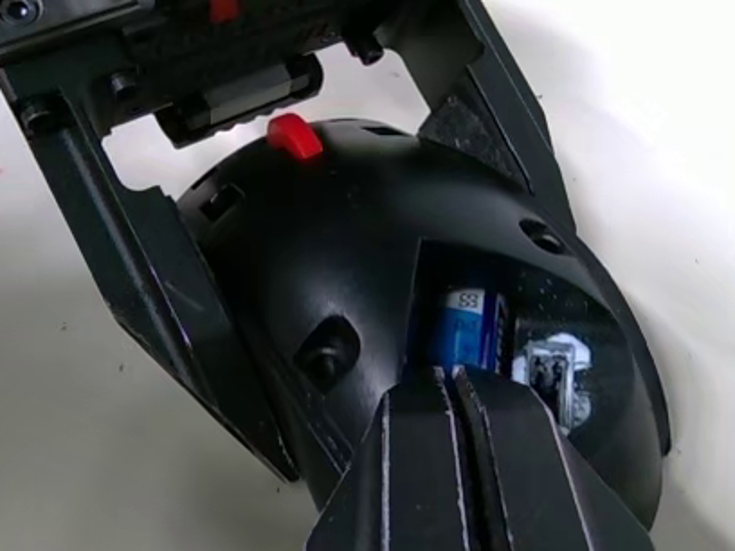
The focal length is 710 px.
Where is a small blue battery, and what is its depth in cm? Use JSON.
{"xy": [474, 316], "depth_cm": 11.1}
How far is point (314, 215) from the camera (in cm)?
11.6
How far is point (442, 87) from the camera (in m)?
0.145
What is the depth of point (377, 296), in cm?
10.8
